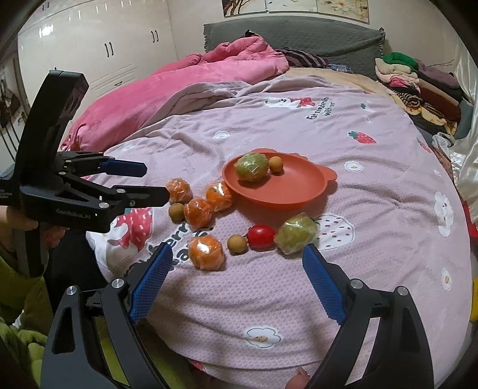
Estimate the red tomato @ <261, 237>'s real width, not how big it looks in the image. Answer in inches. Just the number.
1.3
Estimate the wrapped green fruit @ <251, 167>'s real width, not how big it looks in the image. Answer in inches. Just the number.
2.1
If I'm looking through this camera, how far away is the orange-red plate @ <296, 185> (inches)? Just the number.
10.3
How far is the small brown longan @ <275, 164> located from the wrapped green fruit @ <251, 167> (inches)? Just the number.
1.9
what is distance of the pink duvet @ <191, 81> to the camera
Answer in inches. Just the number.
20.9
